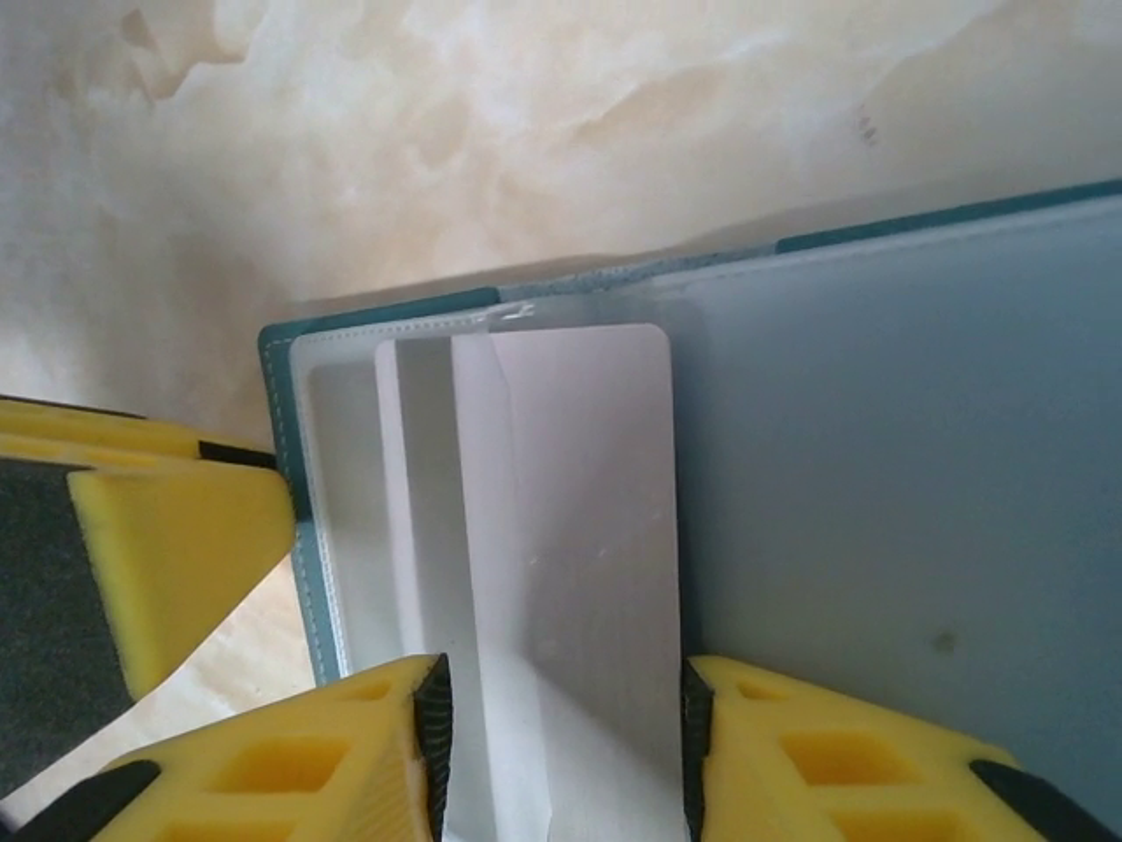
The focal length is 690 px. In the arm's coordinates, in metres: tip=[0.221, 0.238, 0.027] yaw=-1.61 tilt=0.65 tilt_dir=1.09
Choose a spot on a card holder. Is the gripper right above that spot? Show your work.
Card holder: at (912, 421)
Where the gripper would land: (597, 662)
Offset right in the image ≈ 0.038 m
Offset up in the image ≈ 0.039 m
Image right, in the arm's axes = (cos(yaw), sin(yaw)) = (cos(-1.61), sin(-1.61)) = (-0.039, -0.999)
Image up, in the arm's axes = (-sin(yaw), cos(yaw)) = (0.999, -0.039)
Move = offset right × image right + offset up × image up = 0.038 × (-0.039, -0.999) + 0.039 × (0.999, -0.039) = (0.037, -0.039) m
New position = tip + move = (0.221, 0.238) + (0.037, -0.039) = (0.258, 0.199) m
Length of the move = √(0.037² + (-0.039)²) = 0.054 m
Lined up (within 0.02 m)? 0.054 ≥ 0.02, so no
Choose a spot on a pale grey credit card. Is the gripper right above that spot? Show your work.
Pale grey credit card: at (579, 509)
Where the gripper would land: (597, 662)
Offset right in the image ≈ -0.003 m
Offset up in the image ≈ 0.023 m
Image right, in the arm's axes = (cos(yaw), sin(yaw)) = (cos(-1.61), sin(-1.61)) = (-0.039, -0.999)
Image up, in the arm's axes = (-sin(yaw), cos(yaw)) = (0.999, -0.039)
Move = offset right × image right + offset up × image up = -0.003 × (-0.039, -0.999) + 0.023 × (0.999, -0.039) = (0.023, 0.002) m
New position = tip + move = (0.221, 0.238) + (0.023, 0.002) = (0.244, 0.240) m
Length of the move = √(0.023² + 0.002²) = 0.023 m
Lined up (within 0.02 m)? 0.023 ≥ 0.02, so no
